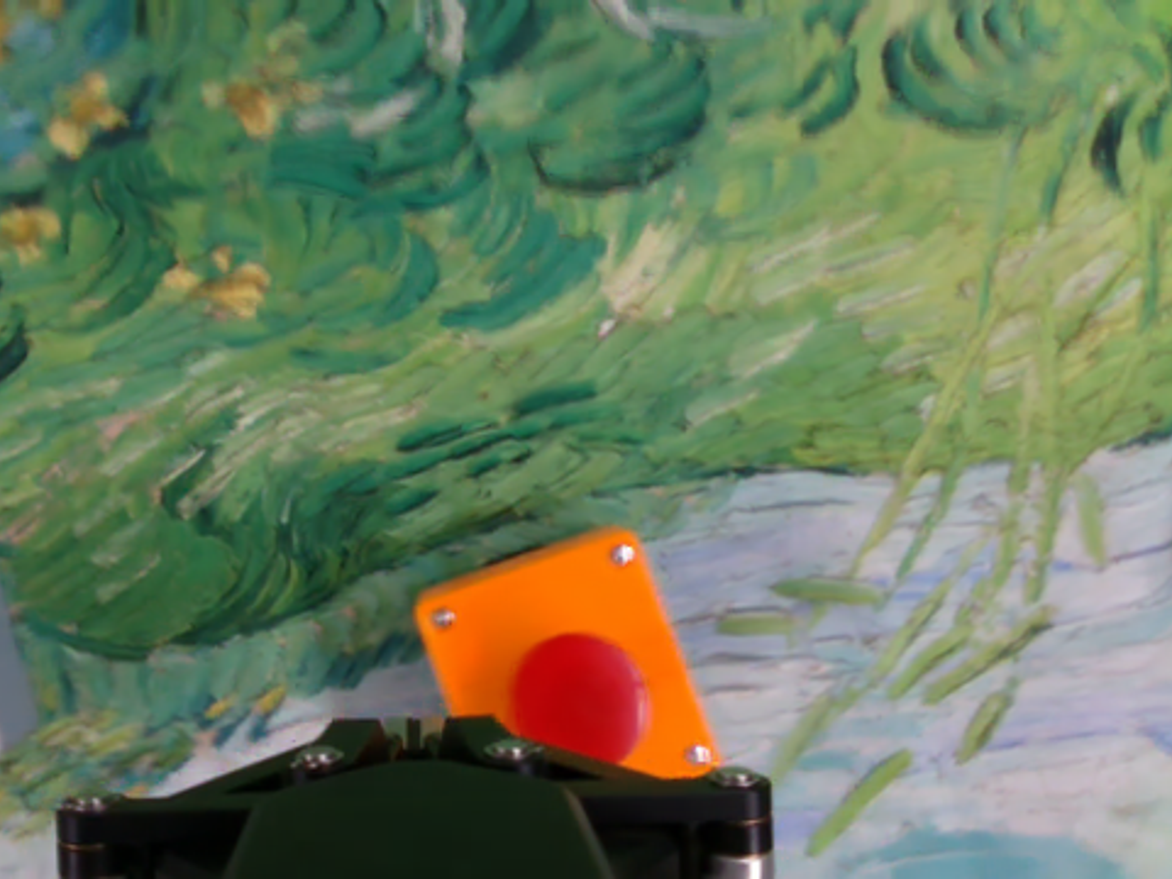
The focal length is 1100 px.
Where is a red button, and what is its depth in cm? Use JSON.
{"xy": [577, 692], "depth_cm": 31.2}
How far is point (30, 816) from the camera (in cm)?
40.1
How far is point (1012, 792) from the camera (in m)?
0.40
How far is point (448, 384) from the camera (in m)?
0.40
